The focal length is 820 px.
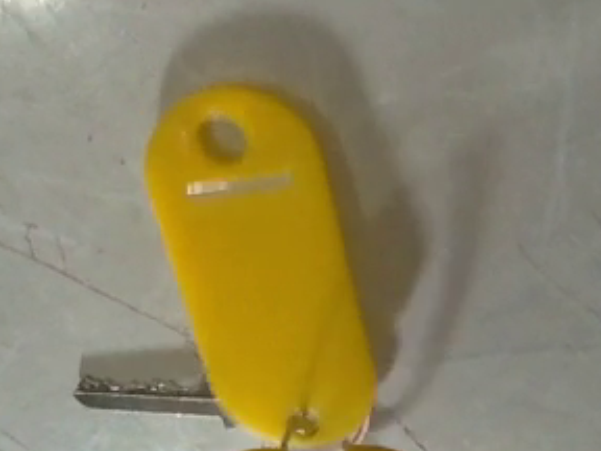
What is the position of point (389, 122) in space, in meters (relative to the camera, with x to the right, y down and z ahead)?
(0.010, -0.012, 0.092)

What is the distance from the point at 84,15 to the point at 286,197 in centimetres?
3.1

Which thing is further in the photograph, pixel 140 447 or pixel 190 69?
pixel 140 447

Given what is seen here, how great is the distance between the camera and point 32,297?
0.113 metres

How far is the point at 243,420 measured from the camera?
0.106m

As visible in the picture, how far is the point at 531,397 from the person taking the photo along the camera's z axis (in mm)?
106

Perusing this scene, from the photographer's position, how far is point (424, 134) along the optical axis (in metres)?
0.092

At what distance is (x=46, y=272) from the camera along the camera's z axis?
11.1 centimetres

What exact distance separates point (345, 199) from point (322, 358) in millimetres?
20

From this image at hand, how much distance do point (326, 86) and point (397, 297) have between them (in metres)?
0.029

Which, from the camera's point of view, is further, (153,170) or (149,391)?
(149,391)

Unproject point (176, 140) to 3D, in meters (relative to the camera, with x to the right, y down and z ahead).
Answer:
(-0.014, -0.010, 0.094)

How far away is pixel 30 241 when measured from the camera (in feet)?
0.357

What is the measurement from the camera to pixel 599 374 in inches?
4.05

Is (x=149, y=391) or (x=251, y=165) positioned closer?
(x=251, y=165)

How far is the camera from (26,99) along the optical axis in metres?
0.098

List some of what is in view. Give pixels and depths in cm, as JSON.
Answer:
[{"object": "key", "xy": [259, 276], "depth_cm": 9.8}]
